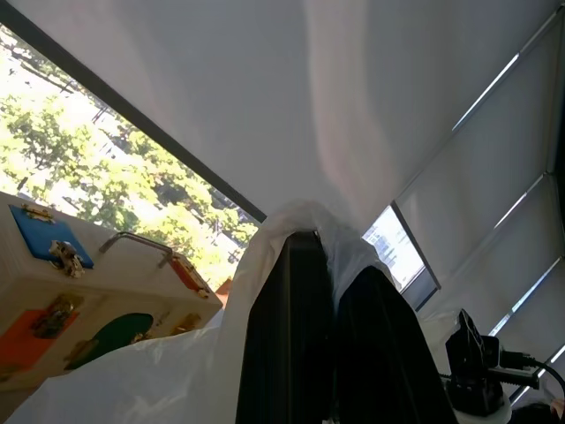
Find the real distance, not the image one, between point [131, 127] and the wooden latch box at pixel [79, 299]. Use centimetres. The straight-line distance between point [131, 127] and the wooden latch box at pixel [79, 299] is 55.9 cm.
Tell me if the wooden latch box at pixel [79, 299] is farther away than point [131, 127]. No
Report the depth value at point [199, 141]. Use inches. The distance from the camera to point [199, 141] is 34.0 in.
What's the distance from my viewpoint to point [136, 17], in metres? The depth of point [136, 17] is 0.650 m.
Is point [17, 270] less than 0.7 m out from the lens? Yes
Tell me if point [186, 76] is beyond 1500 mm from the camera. No
